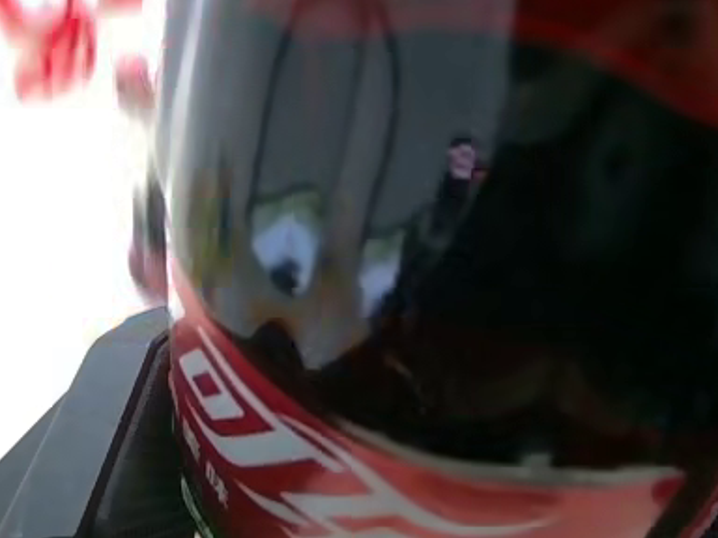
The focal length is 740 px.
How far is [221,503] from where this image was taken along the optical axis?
6.6 cm

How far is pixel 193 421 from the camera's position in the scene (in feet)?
0.213

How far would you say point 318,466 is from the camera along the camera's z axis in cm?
5.7

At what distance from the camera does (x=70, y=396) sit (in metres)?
0.068

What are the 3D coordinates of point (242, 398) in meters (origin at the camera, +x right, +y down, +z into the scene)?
(-0.009, 0.010, 0.059)

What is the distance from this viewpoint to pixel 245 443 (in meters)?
0.060

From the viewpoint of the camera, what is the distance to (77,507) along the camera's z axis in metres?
0.059

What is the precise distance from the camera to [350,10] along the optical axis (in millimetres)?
53

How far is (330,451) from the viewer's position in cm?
5.6

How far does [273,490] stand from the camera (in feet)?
0.198
